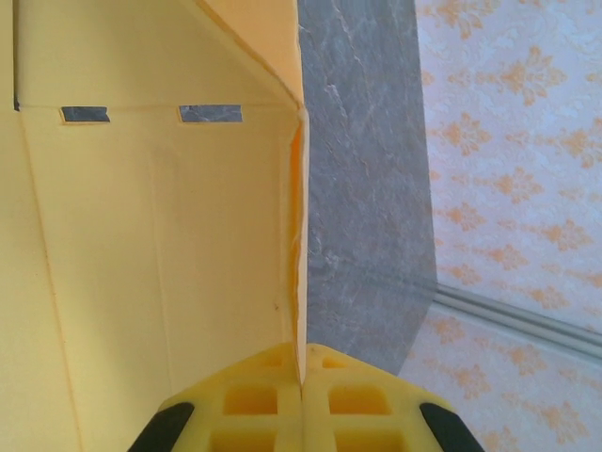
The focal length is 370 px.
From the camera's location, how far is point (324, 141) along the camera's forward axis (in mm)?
272

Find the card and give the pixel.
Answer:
(161, 236)

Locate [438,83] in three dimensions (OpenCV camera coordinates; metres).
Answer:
(0.150, -0.156, 0.410)

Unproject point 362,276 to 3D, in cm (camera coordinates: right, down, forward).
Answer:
(6.0, 5.5, 37.9)

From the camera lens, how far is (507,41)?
0.34 m

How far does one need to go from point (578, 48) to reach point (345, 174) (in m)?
0.23

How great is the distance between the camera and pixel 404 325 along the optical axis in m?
0.54

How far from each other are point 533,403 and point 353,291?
39.0cm

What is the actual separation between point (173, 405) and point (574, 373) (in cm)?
67.8

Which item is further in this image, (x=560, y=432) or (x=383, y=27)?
(x=560, y=432)

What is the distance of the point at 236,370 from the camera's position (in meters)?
0.08

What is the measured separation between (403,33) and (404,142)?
0.348ft

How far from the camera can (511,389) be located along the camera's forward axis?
562 mm

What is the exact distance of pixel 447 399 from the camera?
0.58 metres

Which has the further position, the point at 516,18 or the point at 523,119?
the point at 523,119

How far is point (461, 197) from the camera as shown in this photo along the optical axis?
511mm

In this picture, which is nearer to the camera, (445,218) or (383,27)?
(383,27)

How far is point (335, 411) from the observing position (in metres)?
0.07
